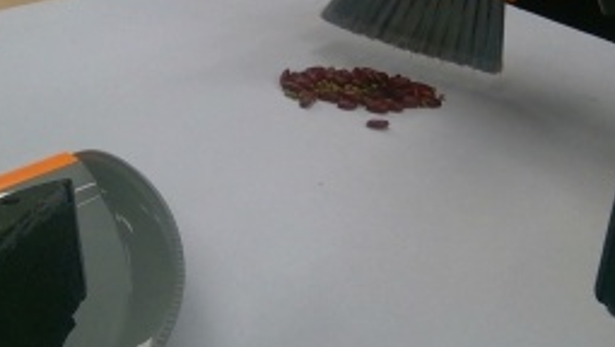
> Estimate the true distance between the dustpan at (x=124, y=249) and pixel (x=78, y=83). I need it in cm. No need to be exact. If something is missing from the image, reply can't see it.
15 cm
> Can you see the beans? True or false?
true
